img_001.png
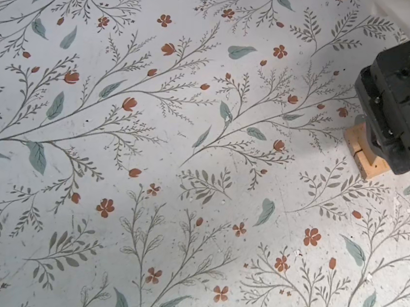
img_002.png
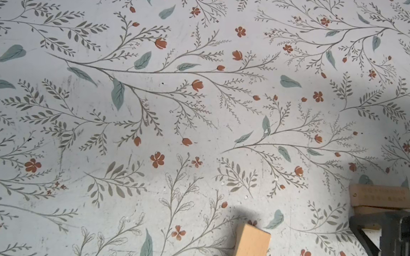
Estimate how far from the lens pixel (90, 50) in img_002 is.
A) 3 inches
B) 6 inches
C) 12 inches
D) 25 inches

C) 12 inches

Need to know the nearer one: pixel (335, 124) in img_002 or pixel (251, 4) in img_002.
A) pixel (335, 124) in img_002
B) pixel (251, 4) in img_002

A) pixel (335, 124) in img_002

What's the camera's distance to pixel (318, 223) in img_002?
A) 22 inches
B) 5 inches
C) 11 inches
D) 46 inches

C) 11 inches

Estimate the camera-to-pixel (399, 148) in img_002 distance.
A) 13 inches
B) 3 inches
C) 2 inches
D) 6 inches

A) 13 inches

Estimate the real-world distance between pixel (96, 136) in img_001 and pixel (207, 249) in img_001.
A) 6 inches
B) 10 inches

A) 6 inches

